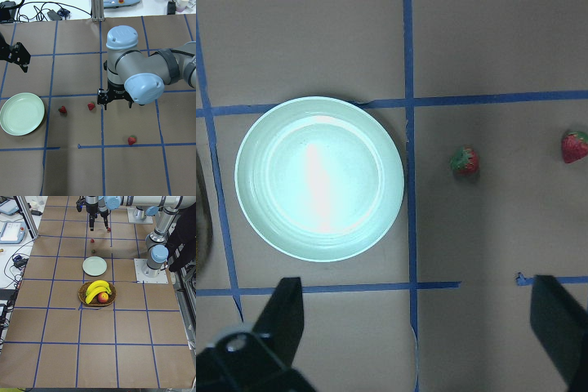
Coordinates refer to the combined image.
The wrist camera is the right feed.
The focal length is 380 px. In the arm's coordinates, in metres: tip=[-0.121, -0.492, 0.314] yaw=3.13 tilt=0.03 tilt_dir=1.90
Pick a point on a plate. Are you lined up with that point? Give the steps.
Plate: pixel (319, 177)
Spot straight below the gripper: (401, 169)
Gap right in the picture ≈ -0.099 m
Gap up in the picture ≈ -0.010 m
Picture right, in the arm's axes = (cos(yaw), sin(yaw)) = (cos(3.13), sin(3.13)) = (-1.000, 0.012)
Picture up, in the arm's axes = (-sin(yaw), cos(yaw)) = (-0.012, -1.000)
Move = gap right × picture right + gap up × picture up = -0.099 × (-1.000, 0.012) + (-0.010) × (-0.012, -1.000) = (0.099, 0.009) m
New position = tip + move = (-0.121, -0.492) + (0.099, 0.009) = (-0.022, -0.483) m
Distance to move = √(0.099² + 0.009²) = 0.099 m
Lined up (within 0.02 m)? 0.099 ≥ 0.02, so no
